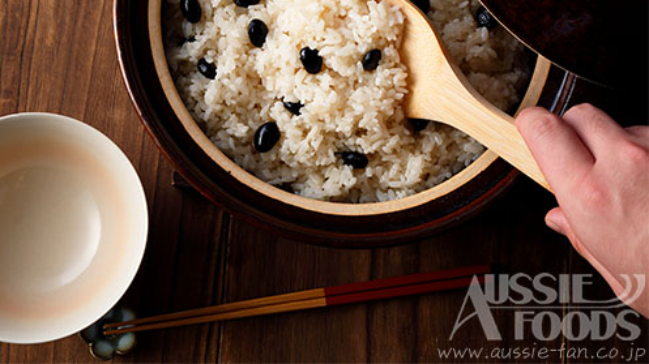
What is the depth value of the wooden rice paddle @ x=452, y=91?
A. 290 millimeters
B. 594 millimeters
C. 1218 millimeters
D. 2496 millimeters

B.

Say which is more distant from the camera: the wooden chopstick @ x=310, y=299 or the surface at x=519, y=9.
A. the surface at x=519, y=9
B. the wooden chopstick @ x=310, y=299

B.

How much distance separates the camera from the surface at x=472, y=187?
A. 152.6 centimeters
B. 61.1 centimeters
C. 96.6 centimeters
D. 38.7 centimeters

B.

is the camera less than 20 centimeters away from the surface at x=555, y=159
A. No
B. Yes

A.

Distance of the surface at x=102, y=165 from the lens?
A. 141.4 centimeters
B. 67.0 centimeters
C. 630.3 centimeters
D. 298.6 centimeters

B.

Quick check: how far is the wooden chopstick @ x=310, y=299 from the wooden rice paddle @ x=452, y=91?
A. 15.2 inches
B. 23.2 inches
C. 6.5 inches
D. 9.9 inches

C.

